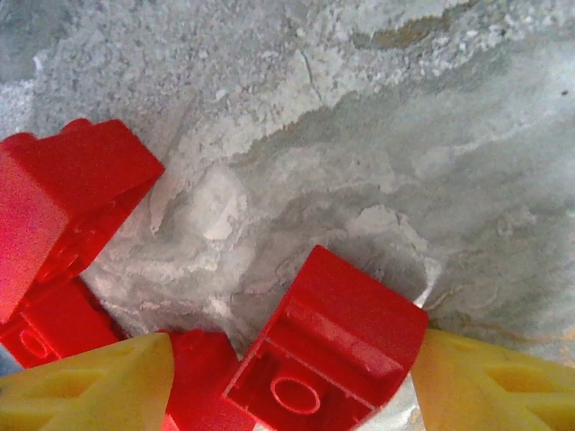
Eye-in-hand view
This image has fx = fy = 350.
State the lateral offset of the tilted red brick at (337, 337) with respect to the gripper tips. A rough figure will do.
right by 0.01 m
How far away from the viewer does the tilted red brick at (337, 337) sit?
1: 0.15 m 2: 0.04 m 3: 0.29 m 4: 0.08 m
4
